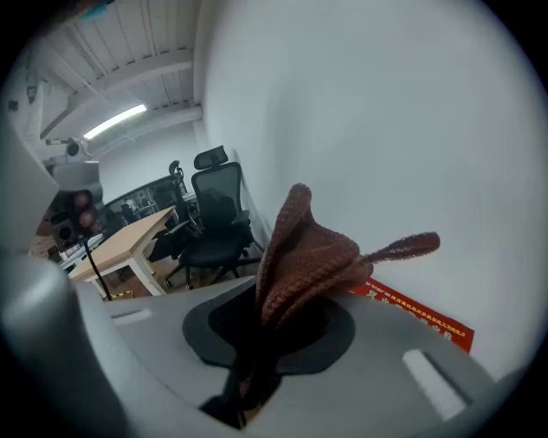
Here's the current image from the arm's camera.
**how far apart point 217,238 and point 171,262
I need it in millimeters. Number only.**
1113

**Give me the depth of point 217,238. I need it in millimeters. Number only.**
932

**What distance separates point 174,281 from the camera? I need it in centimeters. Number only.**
111.5

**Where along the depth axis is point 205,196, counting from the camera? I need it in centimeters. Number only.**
108.8

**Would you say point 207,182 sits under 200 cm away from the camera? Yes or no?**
Yes

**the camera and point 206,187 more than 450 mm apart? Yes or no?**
Yes

